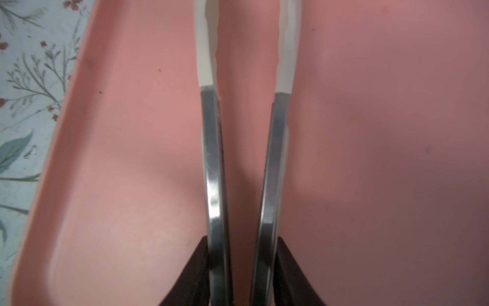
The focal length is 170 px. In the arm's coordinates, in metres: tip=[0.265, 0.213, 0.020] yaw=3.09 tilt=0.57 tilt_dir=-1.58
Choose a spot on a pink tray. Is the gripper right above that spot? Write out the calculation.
Pink tray: at (384, 224)
Spot straight below the gripper: (241, 243)
Error right in the image: about 0.083 m
Error up in the image: about 0.008 m
Image right, in the arm's axes = (cos(yaw), sin(yaw)) = (cos(3.09), sin(3.09)) = (-0.999, 0.052)
Image up, in the arm's axes = (-sin(yaw), cos(yaw)) = (-0.052, -0.999)
Move = error right * image right + error up * image up = 0.083 * (-0.999, 0.052) + 0.008 * (-0.052, -0.999) = (-0.083, -0.004) m
Target = tip + move = (0.265, 0.213) + (-0.083, -0.004) = (0.182, 0.209) m
Distance to move = sqrt((-0.083)^2 + (-0.004)^2) = 0.083 m
Lined up (within 0.02 m)? 0.083 >= 0.02, so no
